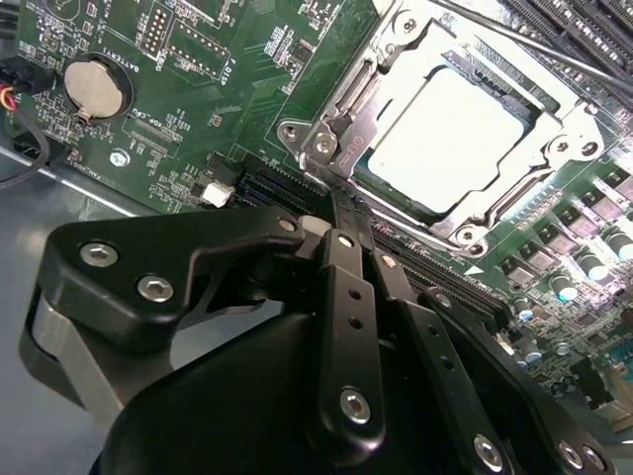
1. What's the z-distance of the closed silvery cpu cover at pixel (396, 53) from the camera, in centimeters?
12.3 centimeters
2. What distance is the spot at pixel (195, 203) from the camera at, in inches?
6.6 inches
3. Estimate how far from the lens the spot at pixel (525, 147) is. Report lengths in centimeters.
13.6 centimeters
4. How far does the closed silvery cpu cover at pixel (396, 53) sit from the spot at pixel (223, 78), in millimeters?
59 millimeters
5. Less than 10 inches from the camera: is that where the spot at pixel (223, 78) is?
yes
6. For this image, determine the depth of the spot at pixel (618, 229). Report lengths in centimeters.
15.9 centimeters
